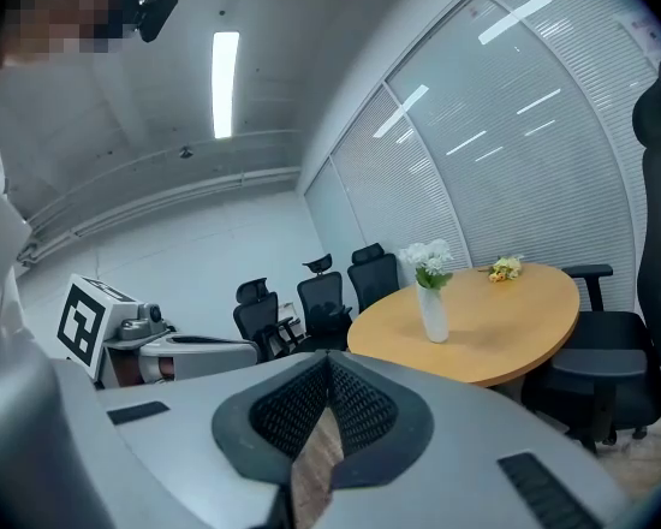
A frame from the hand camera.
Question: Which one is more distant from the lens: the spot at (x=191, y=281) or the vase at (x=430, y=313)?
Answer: the spot at (x=191, y=281)

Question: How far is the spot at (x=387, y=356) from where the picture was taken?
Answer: 0.52 metres

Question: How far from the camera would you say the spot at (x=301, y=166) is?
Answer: 2.73 metres

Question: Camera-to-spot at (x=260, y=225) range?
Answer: 2.81 metres

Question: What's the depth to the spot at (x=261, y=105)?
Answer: 2.06 metres

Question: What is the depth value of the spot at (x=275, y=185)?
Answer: 2.99 metres

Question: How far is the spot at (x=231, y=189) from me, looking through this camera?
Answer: 2.50 metres

